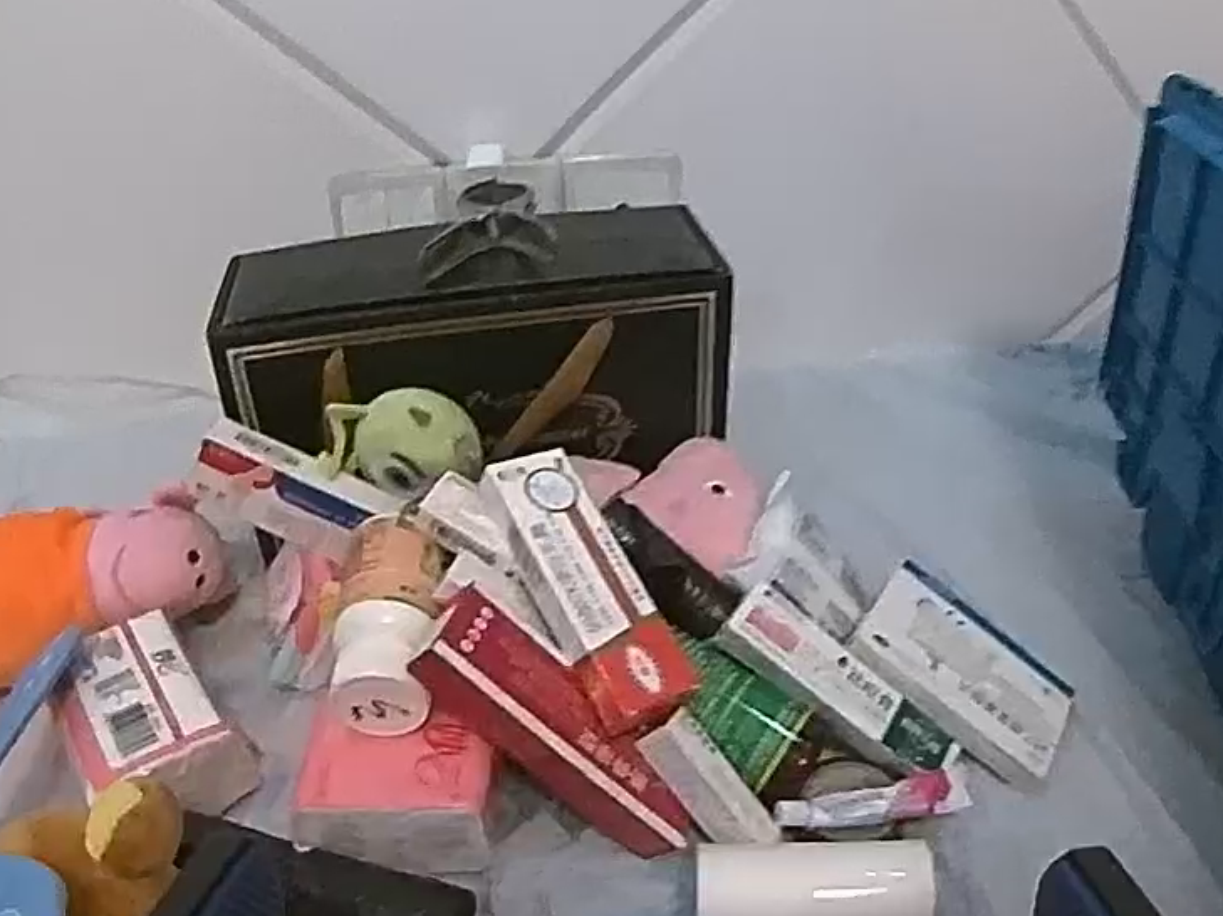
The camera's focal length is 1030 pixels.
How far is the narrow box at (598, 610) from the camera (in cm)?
47.5
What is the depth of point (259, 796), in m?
0.488
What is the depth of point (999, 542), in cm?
64.4
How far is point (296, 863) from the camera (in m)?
0.430
